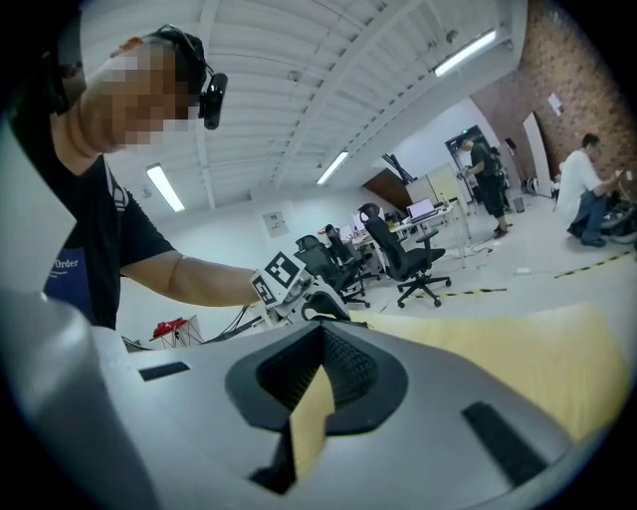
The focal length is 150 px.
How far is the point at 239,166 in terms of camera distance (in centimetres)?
236.3

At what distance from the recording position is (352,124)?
2.365 meters

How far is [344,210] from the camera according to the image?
4477 millimetres

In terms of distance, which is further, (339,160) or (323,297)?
(339,160)

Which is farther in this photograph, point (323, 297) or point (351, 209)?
point (351, 209)

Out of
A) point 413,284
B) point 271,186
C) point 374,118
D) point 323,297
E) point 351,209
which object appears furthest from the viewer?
point 351,209

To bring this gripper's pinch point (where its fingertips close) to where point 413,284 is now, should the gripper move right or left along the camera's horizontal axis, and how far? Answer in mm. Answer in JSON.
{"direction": "right", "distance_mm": 1036}

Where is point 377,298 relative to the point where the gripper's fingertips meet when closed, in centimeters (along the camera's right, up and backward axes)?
(79.1, -57.1, -180.1)

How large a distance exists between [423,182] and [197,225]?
6.402 metres

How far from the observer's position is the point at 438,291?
52.69 inches

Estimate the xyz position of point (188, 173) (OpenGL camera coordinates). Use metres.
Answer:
(-2.085, 1.247, -1.783)

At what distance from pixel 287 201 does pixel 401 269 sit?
3193 millimetres

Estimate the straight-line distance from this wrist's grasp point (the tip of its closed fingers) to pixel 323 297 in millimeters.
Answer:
195

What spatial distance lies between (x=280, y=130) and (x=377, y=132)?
7.495 feet

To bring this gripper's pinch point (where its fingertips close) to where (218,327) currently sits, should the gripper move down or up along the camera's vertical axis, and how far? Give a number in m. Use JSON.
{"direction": "down", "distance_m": 1.440}

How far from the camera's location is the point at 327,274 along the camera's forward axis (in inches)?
69.83

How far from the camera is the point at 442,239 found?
9.010 ft

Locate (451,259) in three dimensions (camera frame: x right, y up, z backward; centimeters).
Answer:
(192.2, -10.8, -178.2)

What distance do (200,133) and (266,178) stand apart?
2.014 m

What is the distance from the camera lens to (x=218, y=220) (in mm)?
2862

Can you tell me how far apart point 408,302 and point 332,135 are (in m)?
3.156

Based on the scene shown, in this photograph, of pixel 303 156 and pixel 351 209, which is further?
pixel 351 209

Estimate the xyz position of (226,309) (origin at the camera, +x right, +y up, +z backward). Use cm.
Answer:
(-186.6, -114.7, -263.2)

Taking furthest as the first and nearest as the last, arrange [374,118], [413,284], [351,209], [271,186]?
[351,209], [271,186], [374,118], [413,284]

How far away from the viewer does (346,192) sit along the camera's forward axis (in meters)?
4.723

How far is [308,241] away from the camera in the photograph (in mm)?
1699

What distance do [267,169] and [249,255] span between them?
73.29 inches
